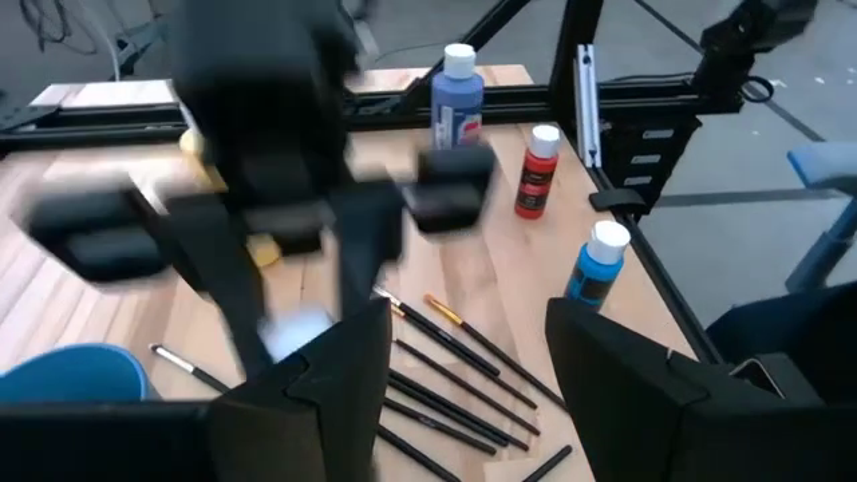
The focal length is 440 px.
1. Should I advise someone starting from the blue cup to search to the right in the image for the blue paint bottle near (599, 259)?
yes
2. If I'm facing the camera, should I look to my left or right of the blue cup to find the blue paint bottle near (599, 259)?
left
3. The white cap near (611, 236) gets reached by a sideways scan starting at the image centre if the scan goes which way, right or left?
right
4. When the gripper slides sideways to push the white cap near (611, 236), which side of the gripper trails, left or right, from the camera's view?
left
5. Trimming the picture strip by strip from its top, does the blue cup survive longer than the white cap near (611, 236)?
yes
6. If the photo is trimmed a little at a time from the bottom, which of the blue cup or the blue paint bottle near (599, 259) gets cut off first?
the blue cup
